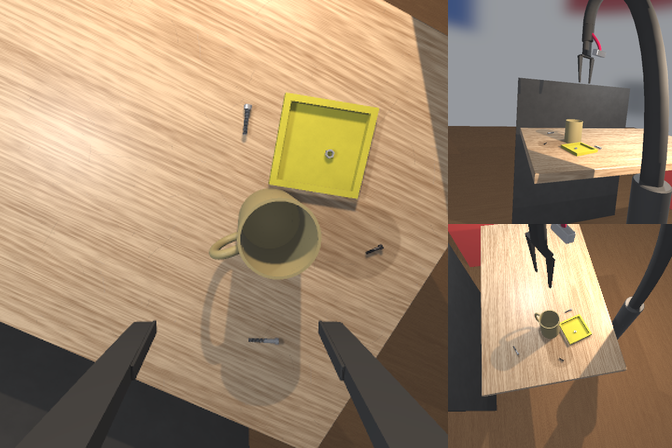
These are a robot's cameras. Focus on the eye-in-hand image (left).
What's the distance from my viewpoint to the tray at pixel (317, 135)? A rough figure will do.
Roughly 370 millimetres.
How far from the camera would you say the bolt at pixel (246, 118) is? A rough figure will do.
Roughly 367 millimetres.
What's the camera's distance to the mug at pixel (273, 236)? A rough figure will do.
Roughly 397 millimetres.
